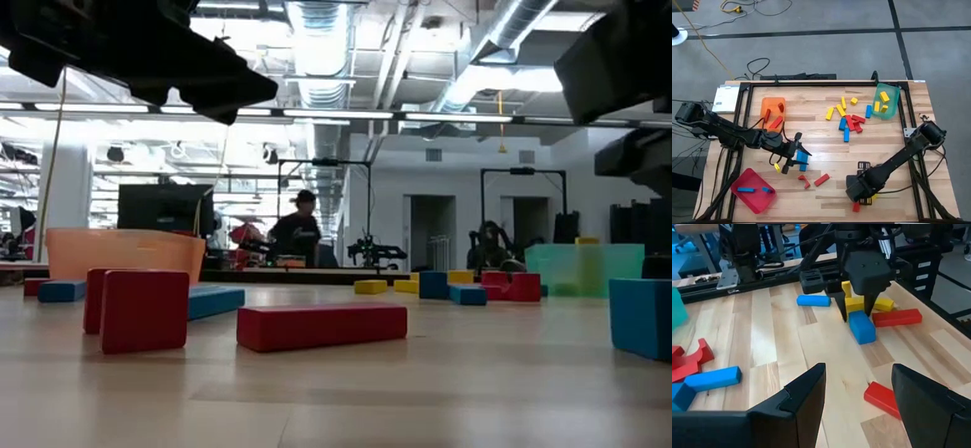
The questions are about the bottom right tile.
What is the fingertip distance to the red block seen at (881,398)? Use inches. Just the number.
6.2
